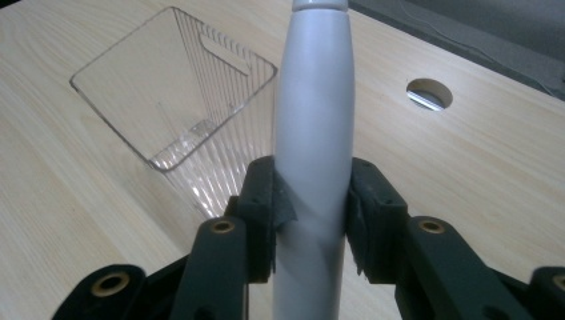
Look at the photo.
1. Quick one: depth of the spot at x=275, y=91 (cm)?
17.7
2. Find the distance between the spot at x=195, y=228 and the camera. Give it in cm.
24.3
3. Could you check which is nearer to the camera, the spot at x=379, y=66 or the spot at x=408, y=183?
spot at x=408, y=183
